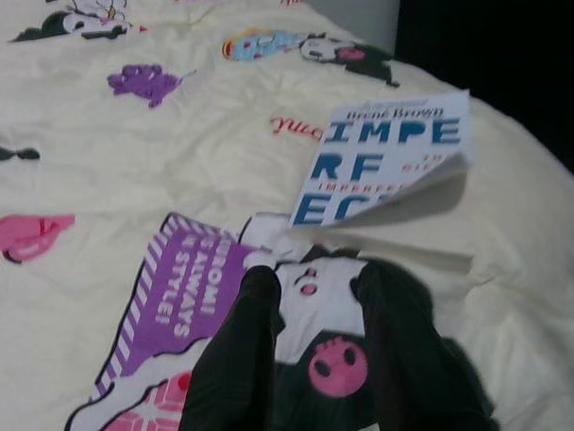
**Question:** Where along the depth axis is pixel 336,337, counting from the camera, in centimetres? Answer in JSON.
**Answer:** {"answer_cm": 24.9}

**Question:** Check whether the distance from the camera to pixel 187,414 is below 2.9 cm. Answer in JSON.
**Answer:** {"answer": false}

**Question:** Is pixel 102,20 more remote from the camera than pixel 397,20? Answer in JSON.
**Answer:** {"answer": false}

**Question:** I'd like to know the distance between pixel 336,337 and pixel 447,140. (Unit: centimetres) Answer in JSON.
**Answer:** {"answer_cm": 22.2}

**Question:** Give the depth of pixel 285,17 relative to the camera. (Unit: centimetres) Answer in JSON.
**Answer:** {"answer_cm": 70.2}

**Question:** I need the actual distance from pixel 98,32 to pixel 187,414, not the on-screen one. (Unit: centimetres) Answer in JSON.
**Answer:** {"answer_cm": 76.1}

